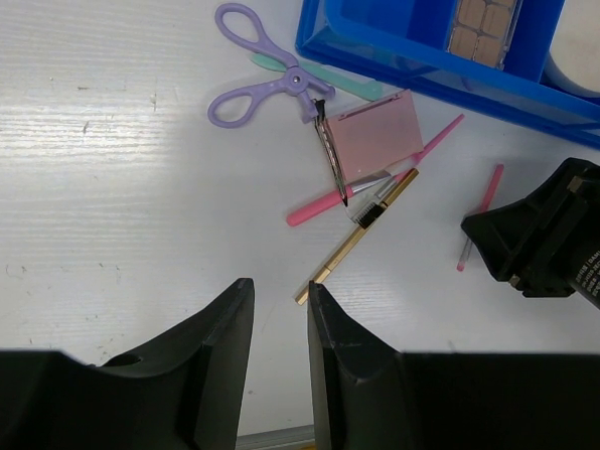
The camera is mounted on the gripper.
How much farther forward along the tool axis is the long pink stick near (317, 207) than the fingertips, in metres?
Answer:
Approx. 0.146 m.
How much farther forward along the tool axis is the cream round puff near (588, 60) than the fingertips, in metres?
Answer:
Approx. 0.209 m.
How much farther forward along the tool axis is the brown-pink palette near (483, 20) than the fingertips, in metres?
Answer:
Approx. 0.216 m.
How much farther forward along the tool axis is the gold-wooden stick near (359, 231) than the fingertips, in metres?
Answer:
Approx. 0.142 m.
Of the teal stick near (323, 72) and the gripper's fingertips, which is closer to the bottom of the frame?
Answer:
The gripper's fingertips.
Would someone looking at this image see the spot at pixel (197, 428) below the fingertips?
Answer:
Yes.
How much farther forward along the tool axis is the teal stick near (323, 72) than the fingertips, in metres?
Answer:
Approx. 0.208 m.
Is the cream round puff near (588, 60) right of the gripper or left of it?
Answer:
Right.
